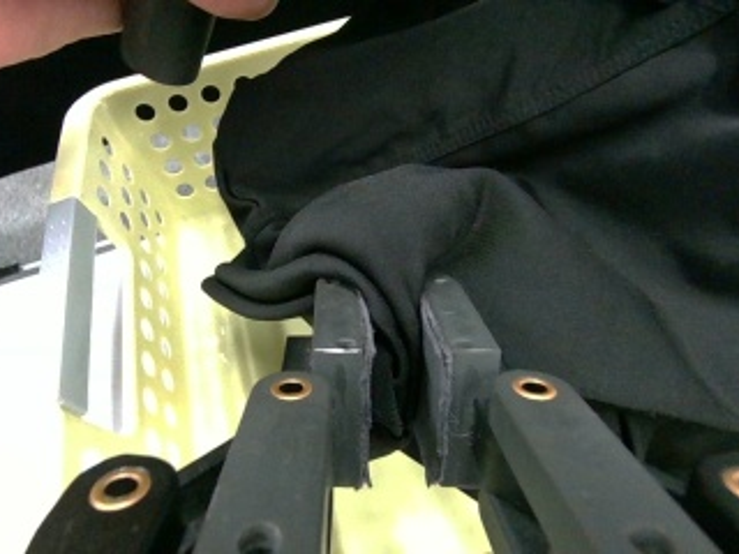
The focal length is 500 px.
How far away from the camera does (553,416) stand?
6.6 cm

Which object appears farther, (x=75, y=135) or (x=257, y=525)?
(x=75, y=135)

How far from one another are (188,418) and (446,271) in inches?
5.41

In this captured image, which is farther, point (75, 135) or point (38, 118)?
point (38, 118)

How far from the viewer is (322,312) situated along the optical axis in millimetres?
87

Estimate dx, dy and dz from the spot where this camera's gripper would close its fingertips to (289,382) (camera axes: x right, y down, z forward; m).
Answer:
(-0.014, 0.007, -0.041)

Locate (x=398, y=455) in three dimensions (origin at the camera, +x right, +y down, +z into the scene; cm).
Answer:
(1.0, 6.5, 18.4)

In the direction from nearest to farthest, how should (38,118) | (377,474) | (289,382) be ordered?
(289,382), (377,474), (38,118)

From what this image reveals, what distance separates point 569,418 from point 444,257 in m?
0.050

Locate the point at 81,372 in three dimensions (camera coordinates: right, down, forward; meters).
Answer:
(-0.083, 0.028, 0.138)

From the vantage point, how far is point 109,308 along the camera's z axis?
24.1 cm

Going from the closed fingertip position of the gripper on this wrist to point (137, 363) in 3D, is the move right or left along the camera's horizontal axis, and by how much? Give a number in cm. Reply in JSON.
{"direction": "left", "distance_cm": 8.5}

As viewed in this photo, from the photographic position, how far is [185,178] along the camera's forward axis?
9.59 inches

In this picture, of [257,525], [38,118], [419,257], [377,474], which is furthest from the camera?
[38,118]

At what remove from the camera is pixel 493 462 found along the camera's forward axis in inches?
2.88

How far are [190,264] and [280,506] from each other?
0.698 feet

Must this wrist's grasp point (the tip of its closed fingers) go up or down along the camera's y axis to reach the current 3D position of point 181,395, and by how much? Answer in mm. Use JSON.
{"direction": "down", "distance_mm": 40}

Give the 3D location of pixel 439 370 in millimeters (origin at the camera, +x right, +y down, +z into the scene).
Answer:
(11, 15, 81)

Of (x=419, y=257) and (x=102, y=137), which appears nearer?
(x=419, y=257)

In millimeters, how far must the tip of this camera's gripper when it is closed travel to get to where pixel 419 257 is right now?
20

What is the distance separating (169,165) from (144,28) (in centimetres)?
12.1

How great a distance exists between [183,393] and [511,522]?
16.6cm

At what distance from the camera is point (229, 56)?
206 millimetres

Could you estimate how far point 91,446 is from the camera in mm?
131

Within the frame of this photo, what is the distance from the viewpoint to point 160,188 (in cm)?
24.1

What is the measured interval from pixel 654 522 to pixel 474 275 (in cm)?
6.9

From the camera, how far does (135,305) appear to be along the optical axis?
184mm
